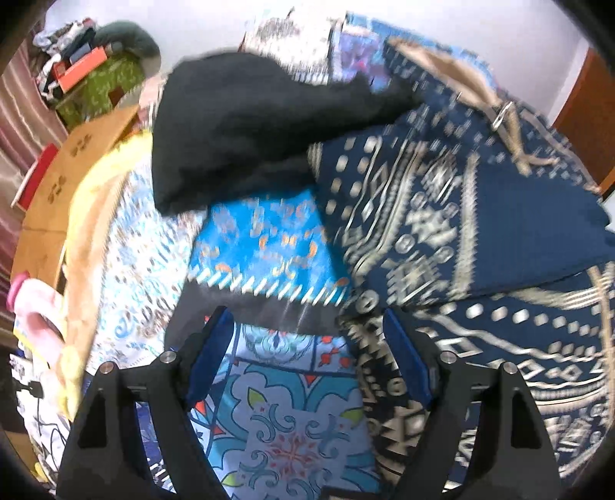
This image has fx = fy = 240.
The point at 236,315: more than 24 centimetres from the lens or not? (Y/N) -> N
How long would a straight line from the point at 236,315 to the blue patchwork bedsheet at 277,431 be? Tell me briefly. -> ~9.7 centimetres
depth from camera for the black garment at 238,127
Tell me briefly. -> Roughly 16.2 centimetres from the viewpoint.
What depth would a depth sensor at the camera report for the point at 419,229? Tell me briefly. -> Its depth is about 16.5 centimetres.
Estimate depth: the point at 407,425. Tell me briefly. -> Close to 9.5 centimetres.
